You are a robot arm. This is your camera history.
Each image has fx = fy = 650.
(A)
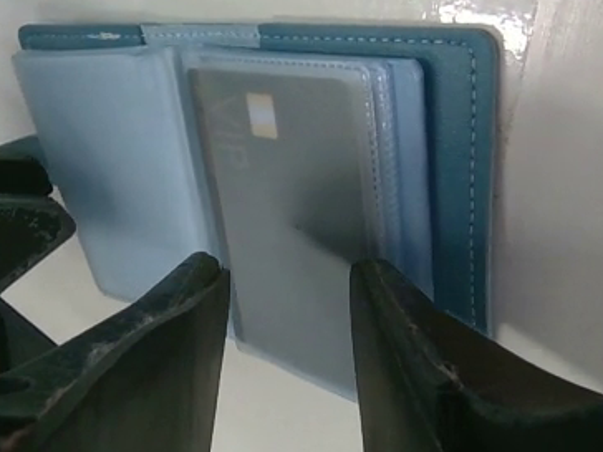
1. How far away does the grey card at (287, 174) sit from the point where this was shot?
0.155 m.
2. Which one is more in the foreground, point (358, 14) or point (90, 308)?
Point (358, 14).
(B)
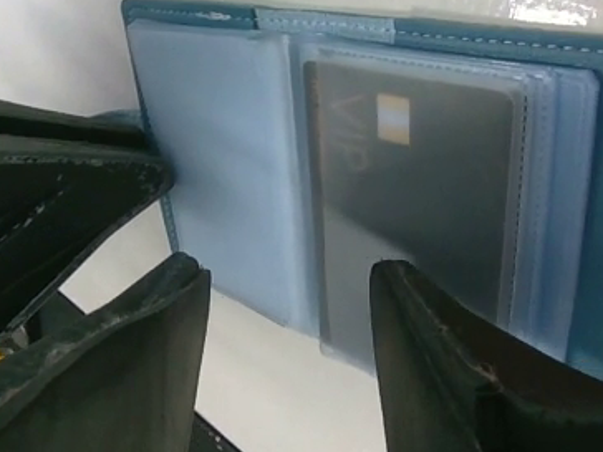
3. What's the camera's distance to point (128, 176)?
0.205 m.
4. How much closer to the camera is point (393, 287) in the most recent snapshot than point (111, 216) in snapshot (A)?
0.087 m.
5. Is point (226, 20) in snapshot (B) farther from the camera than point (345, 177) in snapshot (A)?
Yes.
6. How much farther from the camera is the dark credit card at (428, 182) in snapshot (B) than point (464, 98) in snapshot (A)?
0.023 m.
